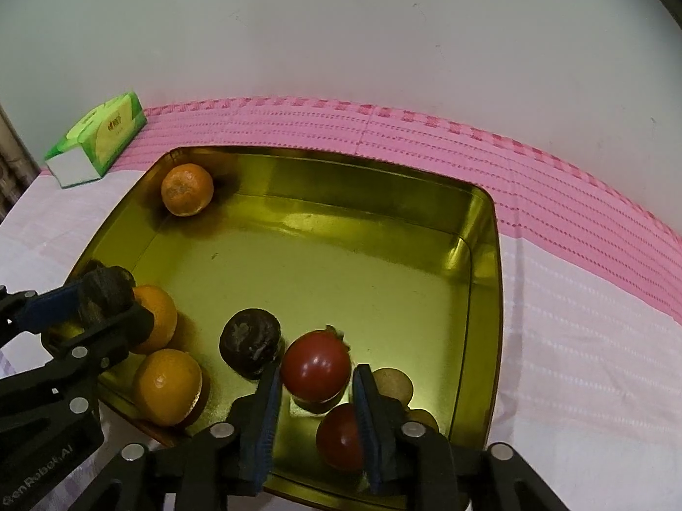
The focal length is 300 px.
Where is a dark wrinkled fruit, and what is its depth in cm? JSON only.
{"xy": [251, 346], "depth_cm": 14.2}
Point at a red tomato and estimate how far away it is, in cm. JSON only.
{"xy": [338, 441], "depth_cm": 11.7}
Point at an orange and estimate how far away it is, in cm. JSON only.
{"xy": [166, 383], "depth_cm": 12.9}
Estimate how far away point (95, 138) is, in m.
0.26
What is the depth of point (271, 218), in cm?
21.5
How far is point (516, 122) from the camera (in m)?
0.23
